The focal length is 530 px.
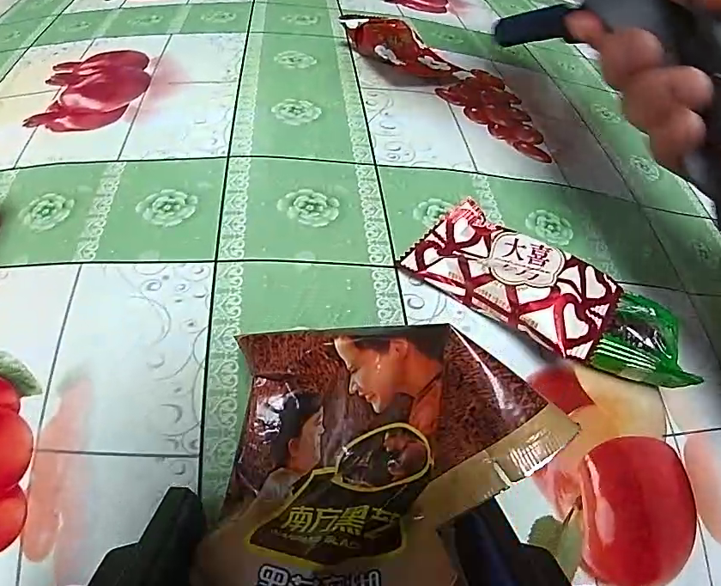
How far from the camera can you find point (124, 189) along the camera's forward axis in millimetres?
187

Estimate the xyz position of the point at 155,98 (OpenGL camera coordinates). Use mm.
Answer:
(-97, 97, -232)

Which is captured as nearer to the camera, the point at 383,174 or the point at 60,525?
the point at 60,525

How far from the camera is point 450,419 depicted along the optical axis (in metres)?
0.101

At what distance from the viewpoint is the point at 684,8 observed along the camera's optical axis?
135mm

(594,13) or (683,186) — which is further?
(683,186)

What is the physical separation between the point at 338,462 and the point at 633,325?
0.384 feet

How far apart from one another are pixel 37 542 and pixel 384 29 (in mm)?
293

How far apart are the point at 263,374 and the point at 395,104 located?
0.618ft

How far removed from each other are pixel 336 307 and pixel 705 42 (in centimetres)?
15.2

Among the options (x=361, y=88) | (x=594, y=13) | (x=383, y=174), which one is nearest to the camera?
(x=594, y=13)

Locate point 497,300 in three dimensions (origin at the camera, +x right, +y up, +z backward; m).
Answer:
(0.044, -0.002, -0.166)

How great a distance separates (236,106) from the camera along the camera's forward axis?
9.23 inches

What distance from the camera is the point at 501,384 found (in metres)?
0.109

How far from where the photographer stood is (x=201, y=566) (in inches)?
3.40

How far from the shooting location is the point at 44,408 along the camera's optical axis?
12.6 cm

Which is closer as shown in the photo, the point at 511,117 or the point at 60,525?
the point at 60,525

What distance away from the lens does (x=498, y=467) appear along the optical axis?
0.102 metres

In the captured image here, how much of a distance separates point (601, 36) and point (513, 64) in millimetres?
176

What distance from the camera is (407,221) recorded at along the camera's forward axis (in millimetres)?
199

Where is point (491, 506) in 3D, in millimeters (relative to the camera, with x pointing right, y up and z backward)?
(27, -42, -97)

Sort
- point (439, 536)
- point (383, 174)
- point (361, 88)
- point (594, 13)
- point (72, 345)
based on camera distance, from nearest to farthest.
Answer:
1. point (439, 536)
2. point (72, 345)
3. point (594, 13)
4. point (383, 174)
5. point (361, 88)

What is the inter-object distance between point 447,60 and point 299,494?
0.956 ft
